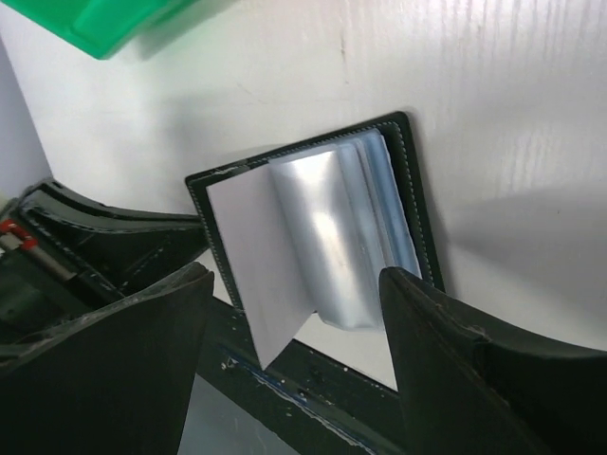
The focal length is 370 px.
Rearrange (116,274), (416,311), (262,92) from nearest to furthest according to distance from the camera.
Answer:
1. (416,311)
2. (262,92)
3. (116,274)

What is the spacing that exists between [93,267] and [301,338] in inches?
5.82

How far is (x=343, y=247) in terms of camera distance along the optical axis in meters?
0.178

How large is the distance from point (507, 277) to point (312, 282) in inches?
3.70

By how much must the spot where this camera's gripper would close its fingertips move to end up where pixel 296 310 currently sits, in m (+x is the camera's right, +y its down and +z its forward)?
(-0.002, 0.027, 0.051)

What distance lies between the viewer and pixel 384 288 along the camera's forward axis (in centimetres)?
13.9

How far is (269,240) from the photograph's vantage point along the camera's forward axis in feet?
0.622

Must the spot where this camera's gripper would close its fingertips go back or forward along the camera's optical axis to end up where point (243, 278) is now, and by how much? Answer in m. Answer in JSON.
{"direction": "forward", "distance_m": 0.028}

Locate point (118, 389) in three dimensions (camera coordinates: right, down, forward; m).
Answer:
(-0.037, 0.032, 0.072)

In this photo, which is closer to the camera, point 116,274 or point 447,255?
point 447,255

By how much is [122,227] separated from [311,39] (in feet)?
0.542

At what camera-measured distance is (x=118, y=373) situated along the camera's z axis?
0.072 metres

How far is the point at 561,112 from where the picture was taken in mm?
119

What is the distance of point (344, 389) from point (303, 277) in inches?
4.11

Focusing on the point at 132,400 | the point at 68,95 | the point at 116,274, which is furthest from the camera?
the point at 68,95

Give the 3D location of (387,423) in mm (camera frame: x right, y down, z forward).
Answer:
(54, 128, 239)

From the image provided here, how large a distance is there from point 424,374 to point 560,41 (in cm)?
10.9

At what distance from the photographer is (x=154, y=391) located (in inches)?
3.53

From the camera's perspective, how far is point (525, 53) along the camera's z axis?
120mm

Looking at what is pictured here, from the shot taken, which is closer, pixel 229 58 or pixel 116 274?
pixel 229 58

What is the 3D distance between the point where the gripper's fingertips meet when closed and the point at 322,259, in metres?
0.040

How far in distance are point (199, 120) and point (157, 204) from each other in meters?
0.124

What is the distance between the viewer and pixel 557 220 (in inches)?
5.17

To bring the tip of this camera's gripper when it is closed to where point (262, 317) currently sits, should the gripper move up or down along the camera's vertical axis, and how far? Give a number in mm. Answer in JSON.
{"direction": "down", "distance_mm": 27}

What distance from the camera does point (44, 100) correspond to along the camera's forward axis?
46.5cm

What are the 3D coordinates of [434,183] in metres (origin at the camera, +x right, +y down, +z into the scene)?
(0.056, -0.018, 0.158)

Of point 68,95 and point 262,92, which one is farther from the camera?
point 68,95
